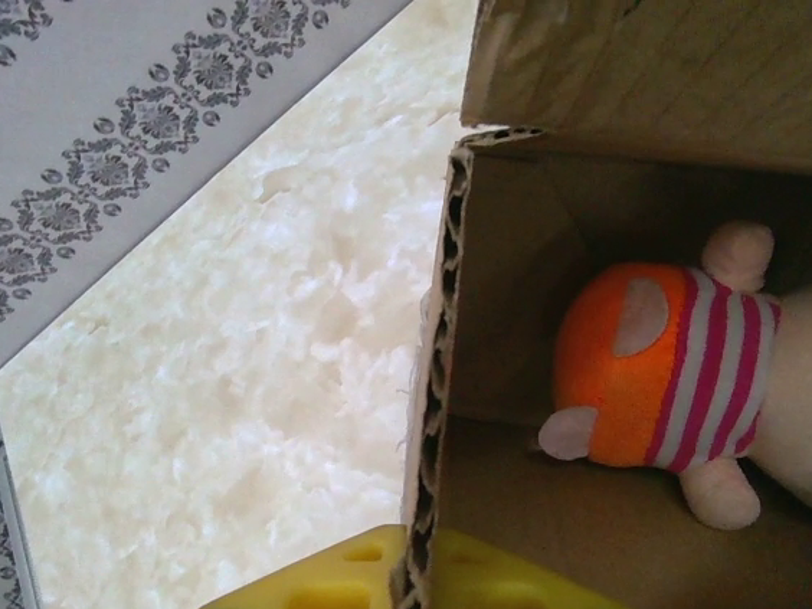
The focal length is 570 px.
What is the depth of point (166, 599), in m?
0.427
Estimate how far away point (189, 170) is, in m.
0.498
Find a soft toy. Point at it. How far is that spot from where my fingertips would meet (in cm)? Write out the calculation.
Where the fingertips would meet: at (415, 557), depth ≈ 9.4 cm
Soft toy: at (687, 373), depth ≈ 18.1 cm
Forward = object depth - fingertip depth = 18.1 - 9.4 = 8.7 cm
Right of the fingertips ≈ 8.8 cm
Down from the fingertips ≈ -2.7 cm
Total distance = √(forward² + right² + down²) = √(8.7² + 8.8² + (-2.7)²) = 12.7 cm
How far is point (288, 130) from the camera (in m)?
0.490
